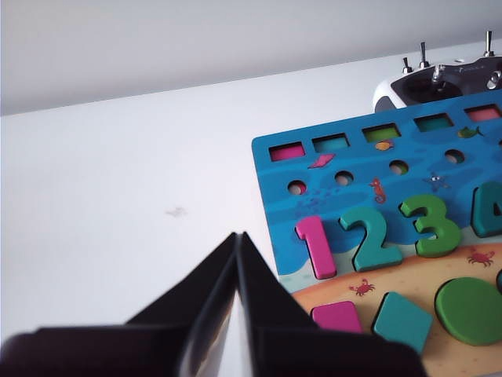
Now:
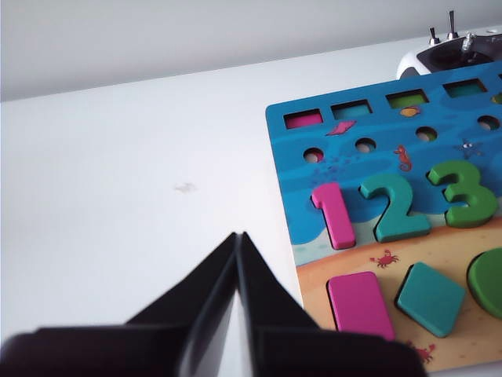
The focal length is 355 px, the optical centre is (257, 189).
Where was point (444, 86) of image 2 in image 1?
[415, 120]
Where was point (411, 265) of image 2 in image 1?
[385, 294]
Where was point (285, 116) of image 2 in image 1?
[270, 148]
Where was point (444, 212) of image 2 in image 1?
[414, 242]
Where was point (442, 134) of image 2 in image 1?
[413, 167]
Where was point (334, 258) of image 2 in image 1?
[317, 287]
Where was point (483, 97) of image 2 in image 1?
[450, 131]
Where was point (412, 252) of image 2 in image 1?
[387, 281]
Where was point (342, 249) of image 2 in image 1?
[324, 279]
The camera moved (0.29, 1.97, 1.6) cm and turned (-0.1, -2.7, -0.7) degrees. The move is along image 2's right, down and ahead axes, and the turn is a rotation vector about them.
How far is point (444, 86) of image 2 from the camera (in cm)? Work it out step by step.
Same point in image 1: (415, 120)
Lens distortion: small
Corrected for the turn = (415, 120) rotated by (0.1, 2.7, 0.7) degrees = (436, 120)
Parallax in y = 120 - 86 = 34 px
Pixels from centre = 120 - 189 = -69 px
Depth = (focal length × move down - pixels from centre × move ahead) / parallax = (355 × 1.97 - (-69) × 1.6) / 34 = (699.35 - (-110.4)) / 34 = 809.75 / 34 = 23.8 cm
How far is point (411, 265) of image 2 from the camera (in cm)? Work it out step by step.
Same point in image 1: (385, 294)
Lens distortion: small
Corrected for the turn = (385, 294) rotated by (0.1, 2.7, 0.7) degrees = (403, 297)
Parallax in y = 297 - 265 = 32 px
Pixels from centre = 297 - 189 = 108 px
Depth = (focal length × move down - pixels from centre × move ahead) / parallax = (355 × 1.97 - 108 × 1.6) / 32 = (699.35 - 172.8) / 32 = 526.55 / 32 = 16.5 cm
